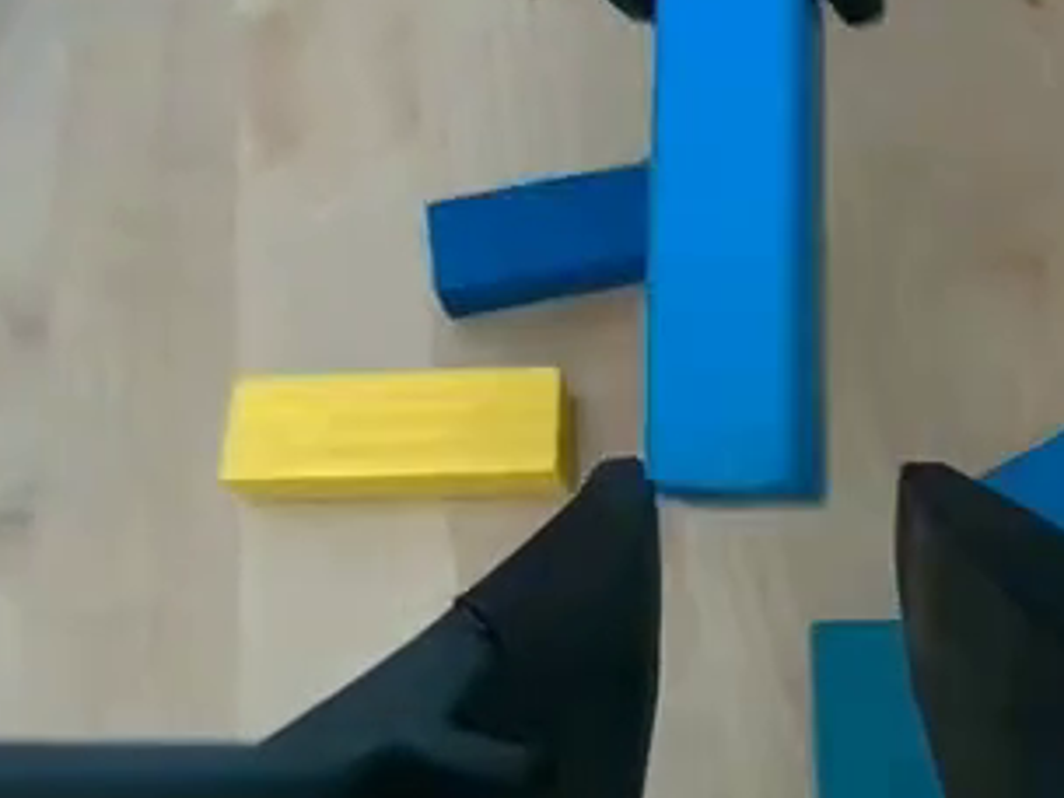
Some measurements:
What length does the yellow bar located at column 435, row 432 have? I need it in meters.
0.074

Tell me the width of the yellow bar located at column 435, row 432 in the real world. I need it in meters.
0.025

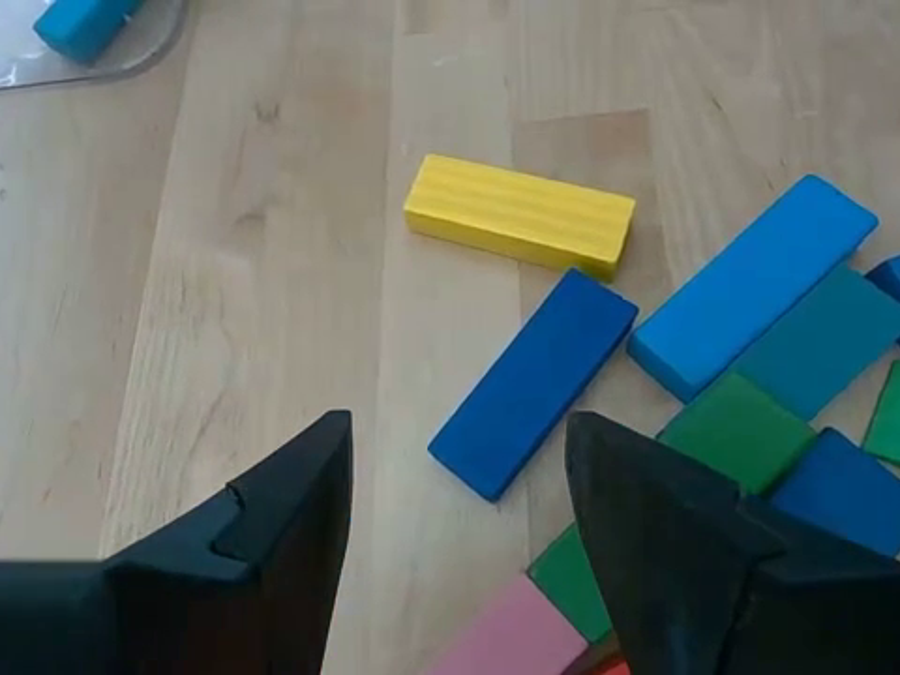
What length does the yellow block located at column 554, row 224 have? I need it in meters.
0.071

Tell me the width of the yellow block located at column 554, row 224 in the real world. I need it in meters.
0.027

